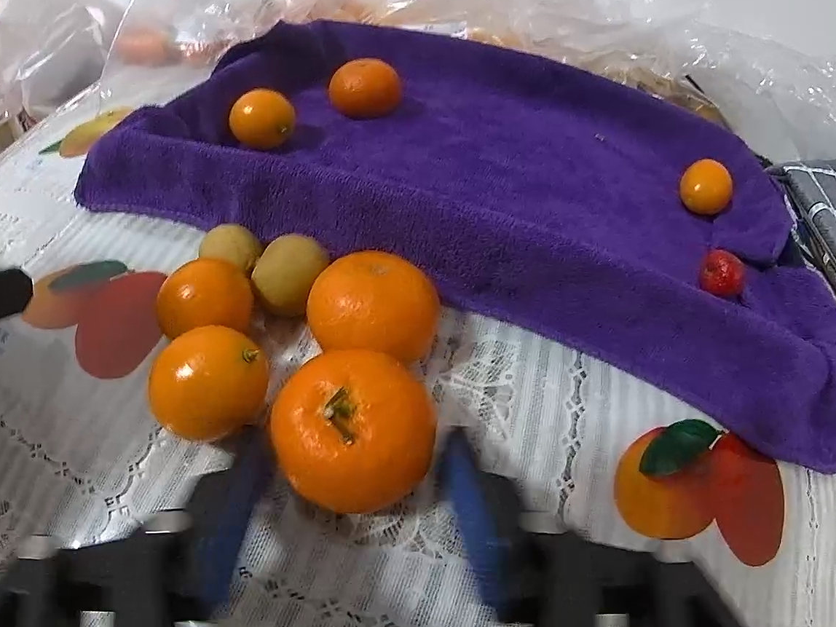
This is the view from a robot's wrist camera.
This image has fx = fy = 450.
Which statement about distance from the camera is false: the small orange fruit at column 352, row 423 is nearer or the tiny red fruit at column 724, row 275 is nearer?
the tiny red fruit is nearer
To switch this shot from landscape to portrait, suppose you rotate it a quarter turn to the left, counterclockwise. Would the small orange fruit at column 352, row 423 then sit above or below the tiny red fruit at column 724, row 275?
below
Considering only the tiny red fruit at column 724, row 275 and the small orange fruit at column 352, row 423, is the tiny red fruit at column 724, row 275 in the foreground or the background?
the background
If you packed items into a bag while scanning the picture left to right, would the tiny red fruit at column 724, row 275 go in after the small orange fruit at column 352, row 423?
yes
